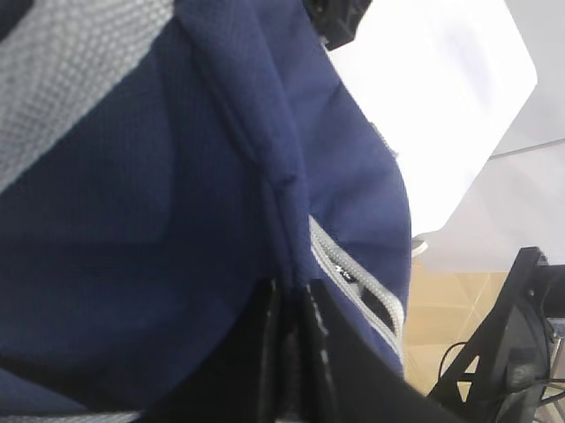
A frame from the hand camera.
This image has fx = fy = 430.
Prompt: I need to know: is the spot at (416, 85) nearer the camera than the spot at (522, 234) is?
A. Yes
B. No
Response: A

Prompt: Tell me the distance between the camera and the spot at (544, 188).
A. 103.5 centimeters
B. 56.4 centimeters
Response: A

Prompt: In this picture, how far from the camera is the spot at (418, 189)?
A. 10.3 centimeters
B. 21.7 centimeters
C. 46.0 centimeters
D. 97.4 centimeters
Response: C

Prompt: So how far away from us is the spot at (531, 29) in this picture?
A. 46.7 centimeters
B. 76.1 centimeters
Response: B

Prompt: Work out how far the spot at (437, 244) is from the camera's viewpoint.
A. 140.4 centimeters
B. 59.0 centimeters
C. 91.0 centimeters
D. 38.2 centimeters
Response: A

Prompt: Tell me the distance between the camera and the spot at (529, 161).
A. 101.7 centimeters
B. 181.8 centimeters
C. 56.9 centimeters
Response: A

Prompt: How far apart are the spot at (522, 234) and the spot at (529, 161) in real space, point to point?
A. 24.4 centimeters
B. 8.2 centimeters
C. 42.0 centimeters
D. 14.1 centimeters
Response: A

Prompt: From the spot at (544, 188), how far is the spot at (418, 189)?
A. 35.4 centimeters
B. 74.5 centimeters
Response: B

